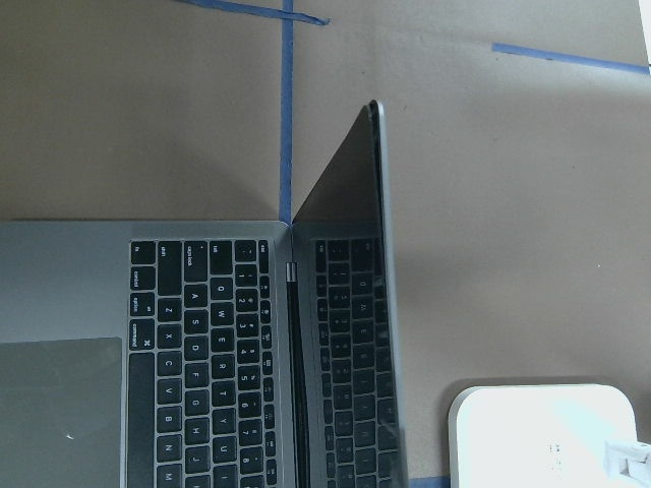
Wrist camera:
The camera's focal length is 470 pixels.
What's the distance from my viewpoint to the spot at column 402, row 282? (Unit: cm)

Maybe 40.0 centimetres.

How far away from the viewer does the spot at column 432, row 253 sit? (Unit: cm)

The spot at column 432, row 253 sits about 41.2 centimetres away.

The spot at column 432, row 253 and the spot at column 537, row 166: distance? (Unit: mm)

I get 146 millimetres.

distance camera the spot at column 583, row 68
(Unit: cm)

Looks like 49.4 centimetres.

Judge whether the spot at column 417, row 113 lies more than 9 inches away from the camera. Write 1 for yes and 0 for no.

1

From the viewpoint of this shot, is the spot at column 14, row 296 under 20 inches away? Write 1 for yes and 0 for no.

1

